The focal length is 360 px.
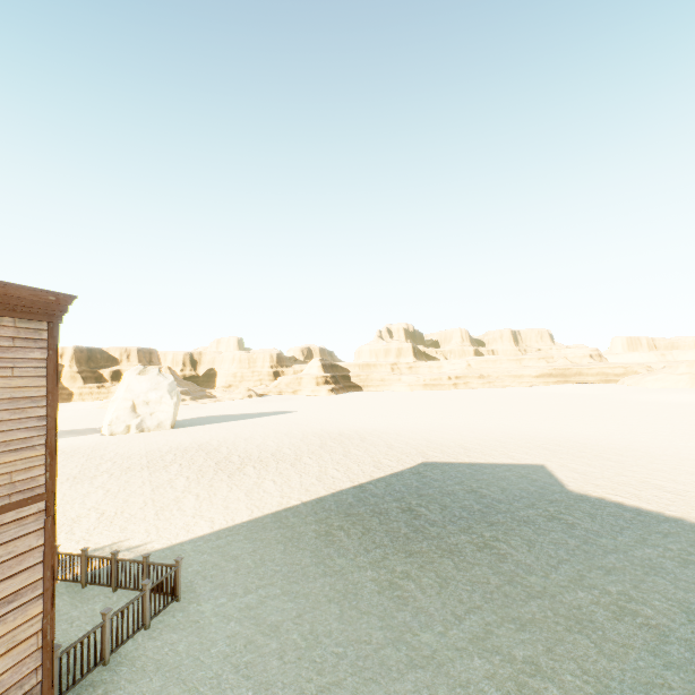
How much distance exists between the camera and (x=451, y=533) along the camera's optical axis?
1211 cm

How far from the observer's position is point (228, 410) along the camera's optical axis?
6016 cm

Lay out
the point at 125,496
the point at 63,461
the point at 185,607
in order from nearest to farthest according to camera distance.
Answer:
1. the point at 185,607
2. the point at 125,496
3. the point at 63,461

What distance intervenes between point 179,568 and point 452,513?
9.55 meters

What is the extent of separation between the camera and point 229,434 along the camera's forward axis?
35.2 meters

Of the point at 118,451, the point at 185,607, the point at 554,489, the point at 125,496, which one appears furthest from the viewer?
the point at 118,451

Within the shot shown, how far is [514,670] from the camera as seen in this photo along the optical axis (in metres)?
6.52

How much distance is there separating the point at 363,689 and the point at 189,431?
35.6 m

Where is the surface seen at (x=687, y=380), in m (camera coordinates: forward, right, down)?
(62.11, 59.31, 6.08)

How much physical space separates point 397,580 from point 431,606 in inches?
51.0

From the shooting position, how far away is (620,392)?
63.3 metres

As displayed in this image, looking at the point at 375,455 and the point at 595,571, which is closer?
the point at 595,571

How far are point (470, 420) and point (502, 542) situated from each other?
92.3 feet

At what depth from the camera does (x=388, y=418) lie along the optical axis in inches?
1674

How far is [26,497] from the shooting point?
5.86m

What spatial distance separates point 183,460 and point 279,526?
14.4 metres

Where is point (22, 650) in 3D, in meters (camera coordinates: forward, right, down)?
(5.67, -5.06, 4.74)

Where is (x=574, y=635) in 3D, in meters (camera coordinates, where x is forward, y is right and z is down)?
(7.30, 4.67, 5.95)

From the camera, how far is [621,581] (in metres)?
9.06

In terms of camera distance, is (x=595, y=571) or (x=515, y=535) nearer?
(x=595, y=571)

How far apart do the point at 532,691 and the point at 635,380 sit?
85556 millimetres

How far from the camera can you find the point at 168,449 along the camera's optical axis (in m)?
28.5

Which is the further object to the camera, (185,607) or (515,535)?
(515,535)
